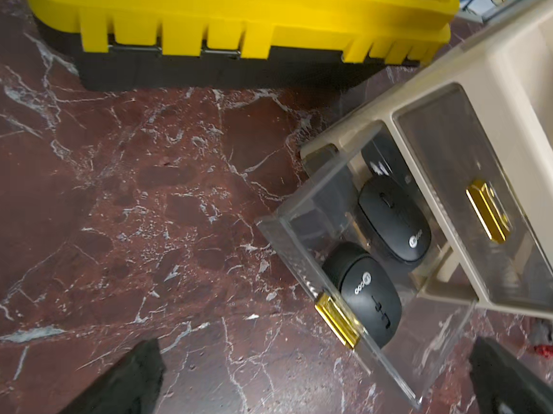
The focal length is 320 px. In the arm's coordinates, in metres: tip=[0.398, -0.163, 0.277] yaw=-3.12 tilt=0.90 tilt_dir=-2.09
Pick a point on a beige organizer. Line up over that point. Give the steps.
Beige organizer: at (552, 192)
Where the gripper would land: (167, 292)
Gap right in the picture ≈ 0.178 m
Gap up in the picture ≈ 0.064 m
Picture right, in the arm's axes = (cos(yaw), sin(yaw)) = (cos(-3.12), sin(-3.12)) = (-1.000, -0.022)
Picture up, in the arm's axes = (-sin(yaw), cos(yaw)) = (0.022, -1.000)
Move = gap right * picture right + gap up * picture up = 0.178 * (-1.000, -0.022) + 0.064 * (0.022, -1.000) = (-0.177, -0.068) m
Goal = tip + move = (0.398, -0.163) + (-0.177, -0.068) = (0.221, -0.231) m
Length of the move = sqrt((-0.177)^2 + (-0.068)^2) = 0.190 m
Already lined up (within 0.02 m)? 0.190 >= 0.02, so no
